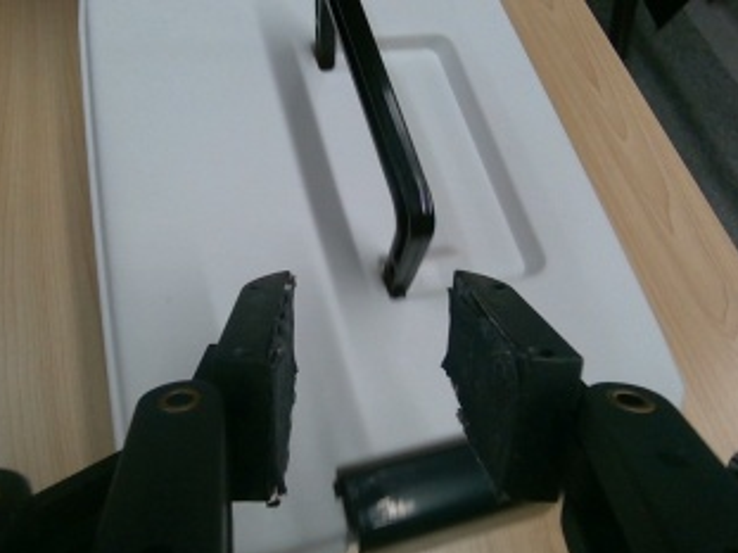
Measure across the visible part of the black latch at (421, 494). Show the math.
Real size ≈ 2.2 cm
Edge pixels: (409, 452), (433, 531)
Apparent size = √((433 - 409)² + (531 - 452)²) = 83 px
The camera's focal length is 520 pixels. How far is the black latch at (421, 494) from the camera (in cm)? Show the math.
Distance from the camera = focal length × real size / apparent size = 520 × 2.2 / 83 = 13.8 cm
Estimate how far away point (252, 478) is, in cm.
7.8
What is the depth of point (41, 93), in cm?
34.2
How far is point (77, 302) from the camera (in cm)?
29.2
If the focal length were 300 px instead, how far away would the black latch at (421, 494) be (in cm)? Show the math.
Distance from the camera = focal length × real size / apparent size = 300 × 2.2 / 83 = 8.0 cm
